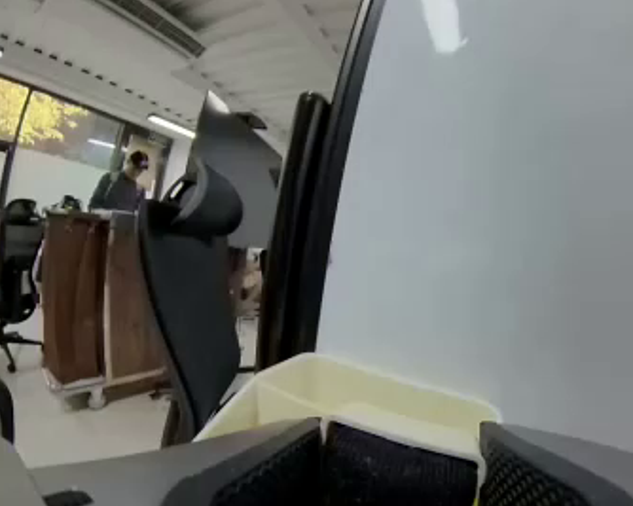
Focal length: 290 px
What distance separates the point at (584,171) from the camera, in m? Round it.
0.11 metres from the camera.
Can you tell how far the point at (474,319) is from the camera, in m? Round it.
0.14 metres, roughly.
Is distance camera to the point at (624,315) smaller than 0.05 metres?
no
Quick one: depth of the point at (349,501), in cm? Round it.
It's 8 centimetres away.
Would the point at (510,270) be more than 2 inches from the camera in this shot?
yes
